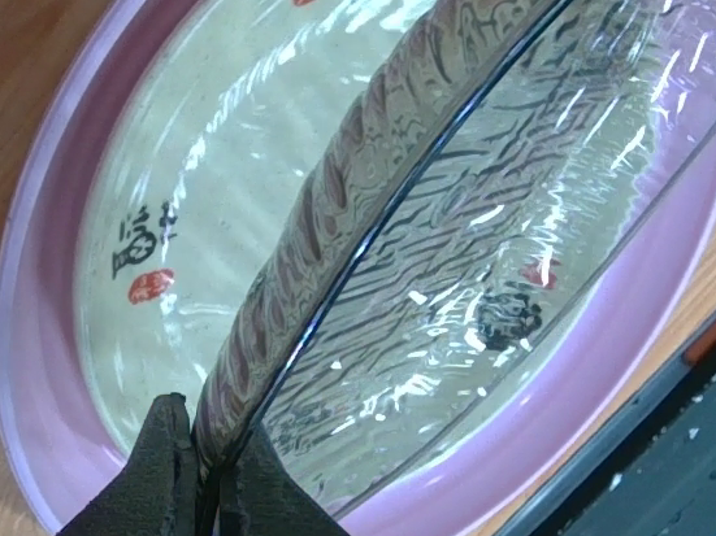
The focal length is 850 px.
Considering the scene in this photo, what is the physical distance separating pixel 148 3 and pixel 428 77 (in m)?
0.059

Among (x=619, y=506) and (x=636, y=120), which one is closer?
(x=636, y=120)

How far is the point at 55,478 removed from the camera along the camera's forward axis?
16.2cm

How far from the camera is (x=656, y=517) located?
40.2 cm

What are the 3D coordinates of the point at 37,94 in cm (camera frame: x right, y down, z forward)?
(-6.0, -3.3, 15.2)

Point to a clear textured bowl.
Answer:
(524, 135)

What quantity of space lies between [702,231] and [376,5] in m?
0.132

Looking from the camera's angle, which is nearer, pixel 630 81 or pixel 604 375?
pixel 630 81

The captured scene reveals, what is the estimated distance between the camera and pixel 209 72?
15.7 cm

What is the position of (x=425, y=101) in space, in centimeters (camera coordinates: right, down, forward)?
(0.7, -1.9, 10.1)

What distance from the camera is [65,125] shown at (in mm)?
133

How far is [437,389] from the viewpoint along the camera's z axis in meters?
0.198

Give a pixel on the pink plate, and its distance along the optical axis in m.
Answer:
(24, 310), 0.143 m

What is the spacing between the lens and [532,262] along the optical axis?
7.79 inches

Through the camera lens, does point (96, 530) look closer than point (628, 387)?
Yes

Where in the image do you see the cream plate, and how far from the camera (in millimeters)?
(212, 135), 166 millimeters

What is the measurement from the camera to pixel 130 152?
14.9 centimetres

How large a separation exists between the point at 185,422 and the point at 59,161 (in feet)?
0.160

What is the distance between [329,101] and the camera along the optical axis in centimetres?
18.3

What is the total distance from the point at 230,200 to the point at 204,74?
0.102 ft
